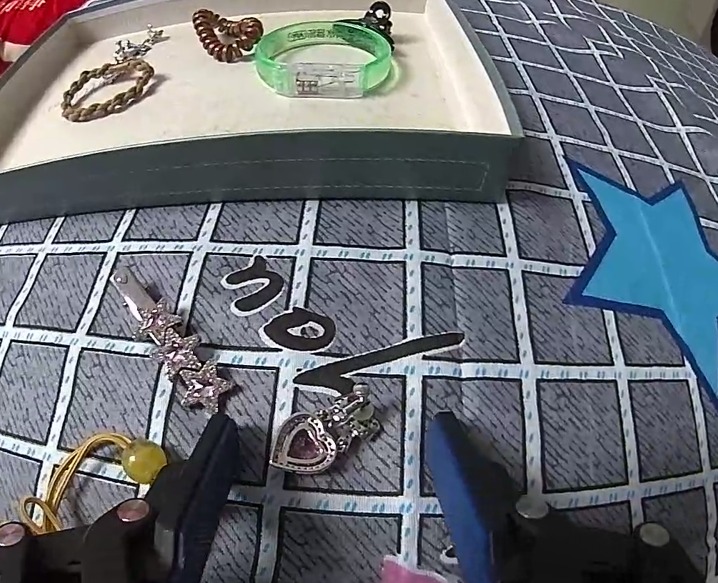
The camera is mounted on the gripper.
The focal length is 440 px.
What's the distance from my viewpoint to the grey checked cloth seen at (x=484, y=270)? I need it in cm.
15.9

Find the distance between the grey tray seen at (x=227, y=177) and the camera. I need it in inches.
6.3

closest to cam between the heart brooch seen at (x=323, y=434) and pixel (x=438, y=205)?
heart brooch seen at (x=323, y=434)

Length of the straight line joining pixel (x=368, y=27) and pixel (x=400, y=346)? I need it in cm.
19.8

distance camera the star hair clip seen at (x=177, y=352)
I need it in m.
0.130

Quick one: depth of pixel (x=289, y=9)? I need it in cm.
28.0

